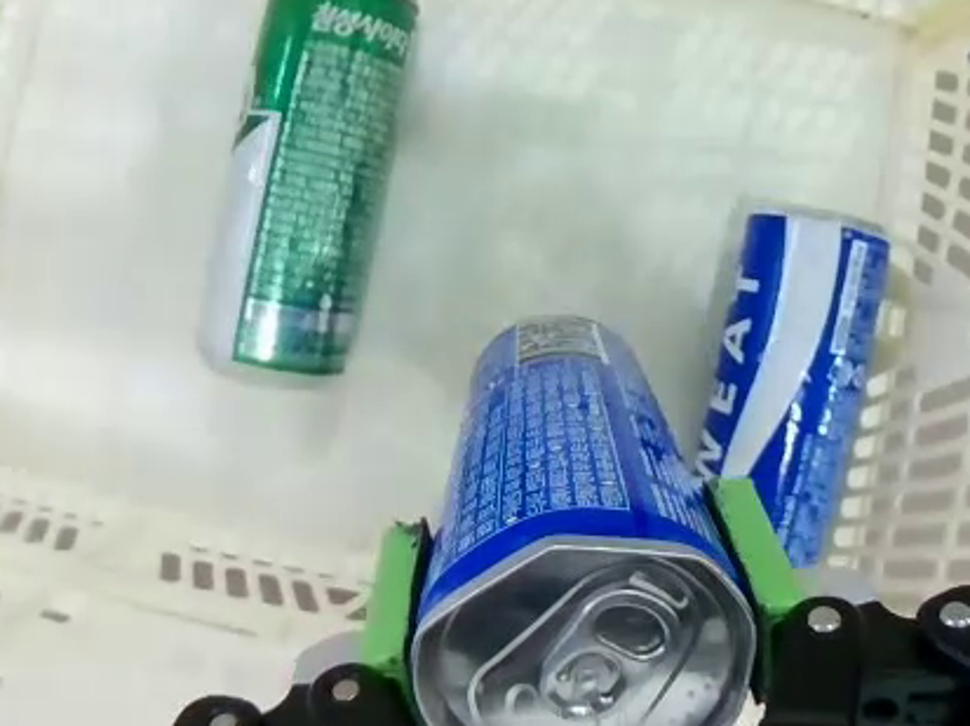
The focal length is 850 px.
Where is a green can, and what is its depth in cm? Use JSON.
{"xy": [311, 200], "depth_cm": 25.8}
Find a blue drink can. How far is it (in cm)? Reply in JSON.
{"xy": [578, 546], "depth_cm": 10.0}
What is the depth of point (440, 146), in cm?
30.7
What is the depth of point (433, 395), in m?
0.30
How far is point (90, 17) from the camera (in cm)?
29.8
